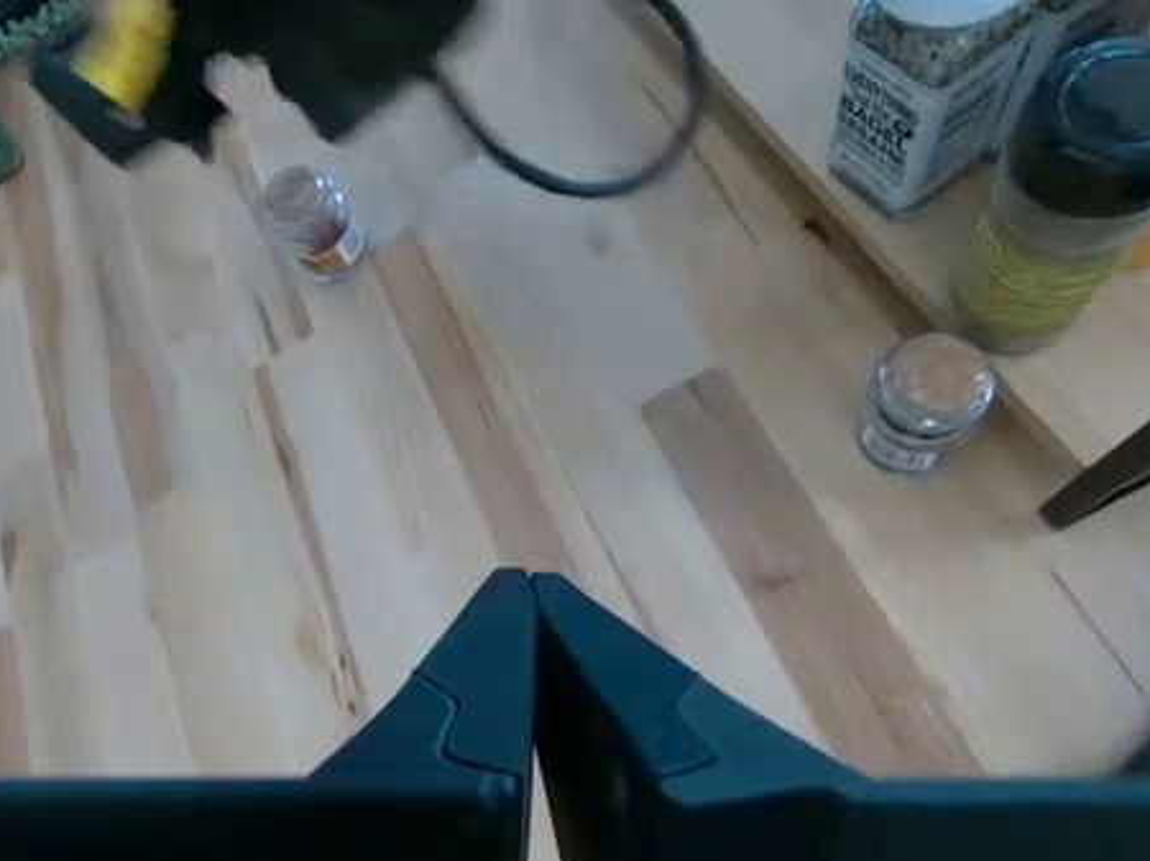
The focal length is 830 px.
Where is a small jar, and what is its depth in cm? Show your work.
Position in the image: (934, 387)
Endpoints: (867, 456), (976, 347)
Span in the image = sqrt((976 - 867)^2 + (456 - 347)^2) = 154 px
Actual span ≈ 5.9 cm
Depth = focal length * actual span / span in the image = 830 * 5.9 / 154 = 31.8 cm
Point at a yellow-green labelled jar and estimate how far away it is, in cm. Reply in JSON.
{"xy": [1128, 111], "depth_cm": 21.4}
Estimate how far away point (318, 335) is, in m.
0.46
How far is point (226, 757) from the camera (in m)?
0.39
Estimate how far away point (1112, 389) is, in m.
0.29
